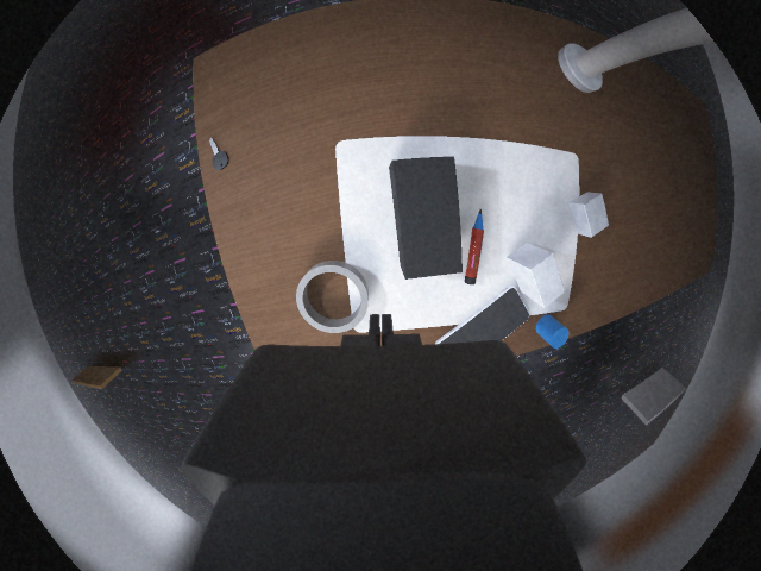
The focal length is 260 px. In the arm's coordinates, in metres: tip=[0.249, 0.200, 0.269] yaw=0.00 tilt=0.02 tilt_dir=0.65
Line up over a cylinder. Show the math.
Cylinder: at (552, 331)
Going straight down, the gripper lands at: (377, 249)
Offset right in the picture ≈ 0.265 m
Offset up in the picture ≈ -0.117 m
Picture right, in the arm's axes = (cos(yaw), sin(yaw)) = (cos(0.00), sin(0.00)) = (1.000, 0.000)
Picture up, in the arm's axes = (-sin(yaw), cos(yaw)) = (0.000, 1.000)
Move = offset right × picture right + offset up × picture up = 0.265 × (1.000, 0.000) + (-0.117) × (0.000, 1.000) = (0.265, -0.117) m
New position = tip + move = (0.249, 0.200) + (0.265, -0.117) = (0.514, 0.083) m
Length of the move = √(0.265² + (-0.117)²) = 0.290 m
Already lined up (within 0.02 m)? 0.290 ≥ 0.02, so no
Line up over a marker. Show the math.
Marker: at (475, 250)
Going straight down, the gripper lands at: (377, 249)
Offset right in the picture ≈ 0.125 m
Offset up in the picture ≈ 0.001 m
Picture right, in the arm's axes = (cos(yaw), sin(yaw)) = (cos(0.00), sin(0.00)) = (1.000, 0.000)
Picture up, in the arm's axes = (-sin(yaw), cos(yaw)) = (0.000, 1.000)
Move = offset right × picture right + offset up × picture up = 0.125 × (1.000, 0.000) + 0.001 × (0.000, 1.000) = (0.125, 0.001) m
New position = tip + move = (0.249, 0.200) + (0.125, 0.001) = (0.374, 0.201) m
Length of the move = √(0.125² + 0.001²) = 0.125 m
Already lined up (within 0.02 m)? 0.125 ≥ 0.02, so no
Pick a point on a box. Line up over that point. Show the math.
Box: at (427, 215)
Going straight down, the gripper lands at: (377, 249)
Offset right in the picture ≈ 0.052 m
Offset up in the picture ≈ 0.046 m
Picture right, in the arm's axes = (cos(yaw), sin(yaw)) = (cos(0.00), sin(0.00)) = (1.000, 0.000)
Picture up, in the arm's axes = (-sin(yaw), cos(yaw)) = (0.000, 1.000)
Move = offset right × picture right + offset up × picture up = 0.052 × (1.000, 0.000) + 0.046 × (0.000, 1.000) = (0.052, 0.046) m
New position = tip + move = (0.249, 0.200) + (0.052, 0.046) = (0.301, 0.246) m
Length of the move = √(0.052² + 0.046²) = 0.069 m
Already lined up (within 0.02 m)? 0.069 ≥ 0.02, so no
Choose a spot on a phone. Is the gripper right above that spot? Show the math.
Phone: at (491, 319)
Going straight down, the gripper lands at: (377, 249)
Offset right in the picture ≈ 0.167 m
Offset up in the picture ≈ -0.104 m
Picture right, in the arm's axes = (cos(yaw), sin(yaw)) = (cos(0.00), sin(0.00)) = (1.000, 0.000)
Picture up, in the arm's axes = (-sin(yaw), cos(yaw)) = (0.000, 1.000)
Move = offset right × picture right + offset up × picture up = 0.167 × (1.000, 0.000) + (-0.104) × (0.000, 1.000) = (0.167, -0.104) m
New position = tip + move = (0.249, 0.200) + (0.167, -0.104) = (0.416, 0.096) m
Length of the move = √(0.167² + (-0.104)²) = 0.197 m
Lined up (within 0.02 m)? 0.197 ≥ 0.02, so no
